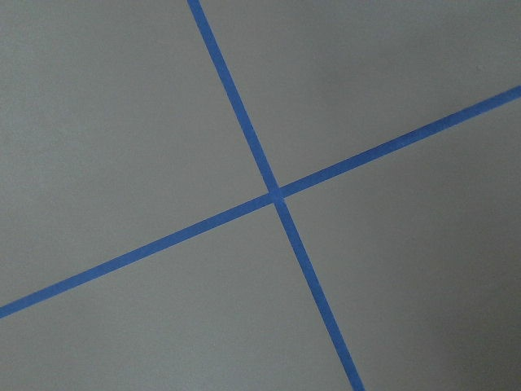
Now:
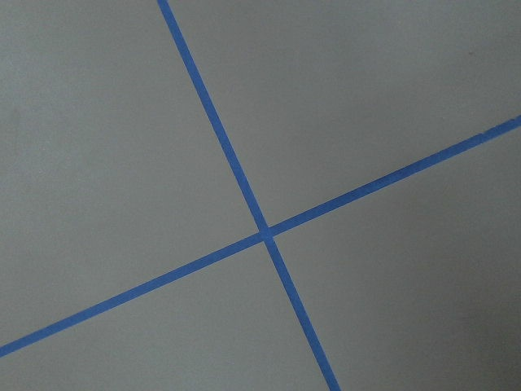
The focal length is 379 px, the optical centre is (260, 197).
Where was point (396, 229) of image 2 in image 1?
[421, 191]
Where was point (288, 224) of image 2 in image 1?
[301, 184]
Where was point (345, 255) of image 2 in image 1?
[364, 219]
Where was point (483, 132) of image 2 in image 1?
out of view
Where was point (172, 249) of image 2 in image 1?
[171, 210]
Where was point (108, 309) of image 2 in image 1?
[101, 275]
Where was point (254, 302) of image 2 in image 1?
[262, 270]
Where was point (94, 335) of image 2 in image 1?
[85, 303]
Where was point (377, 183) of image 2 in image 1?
[402, 140]
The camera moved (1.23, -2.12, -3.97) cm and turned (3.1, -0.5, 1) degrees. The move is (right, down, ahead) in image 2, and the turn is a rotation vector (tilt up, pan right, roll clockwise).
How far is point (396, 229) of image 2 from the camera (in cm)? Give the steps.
Match in image 1: (421, 191)
Lens distortion: small
Corrected for the turn = (421, 191) rotated by (-3.1, 0.5, -1) degrees = (425, 209)
Parallax in x = 425 - 396 = 29 px
Pixels from centre = 425 - 260 = 165 px
Depth = (focal length * move right - pixels from centre * move ahead) / parallax = (379 * 1.23 - 165 * (-3.97)) / 29 = (466.17 - (-655.05)) / 29 = 1121.22 / 29 = 38.7 cm
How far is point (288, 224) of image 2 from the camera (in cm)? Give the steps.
Match in image 1: (301, 184)
Lens distortion: small
Corrected for the turn = (301, 184) rotated by (-3.1, 0.5, -1) degrees = (304, 204)
Parallax in y = 204 - 224 = -20 px
Pixels from centre = 204 - 197 = 7 px
Depth = (focal length * move down - pixels from centre * move ahead) / parallax = (379 * (-2.12) - 7 * (-3.97)) / (-20) = (-803.48 - (-27.79)) / (-20) = -775.69 / (-20) = 38.8 cm
